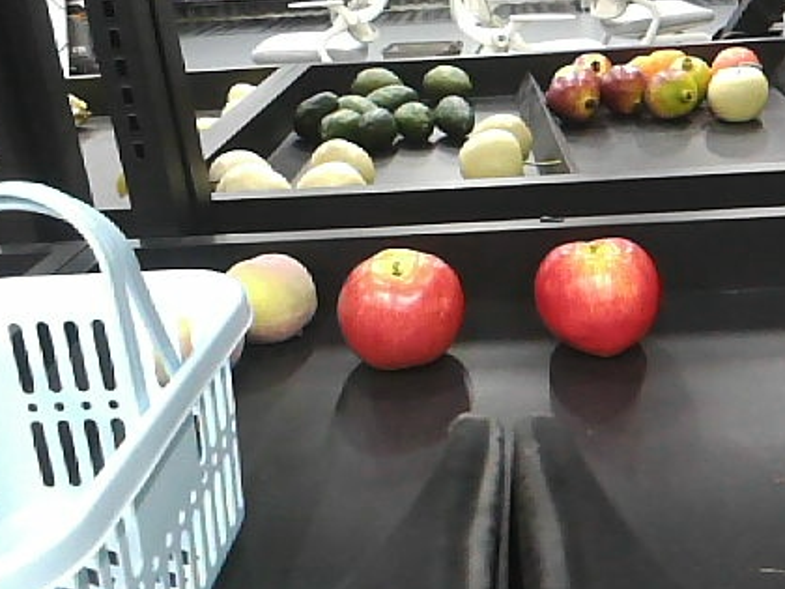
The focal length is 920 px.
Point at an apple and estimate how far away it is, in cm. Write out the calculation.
Location: (599, 287)
Endpoints: (535, 297), (660, 297)
Size in pixels = 660 - 535 = 125 px
True size ≈ 9.7 cm
Depth = focal length · true size / size in pixels = 920 · 9.7 / 125 = 71.4 cm
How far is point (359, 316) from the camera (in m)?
0.693
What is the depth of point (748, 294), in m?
0.811
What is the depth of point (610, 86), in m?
1.369
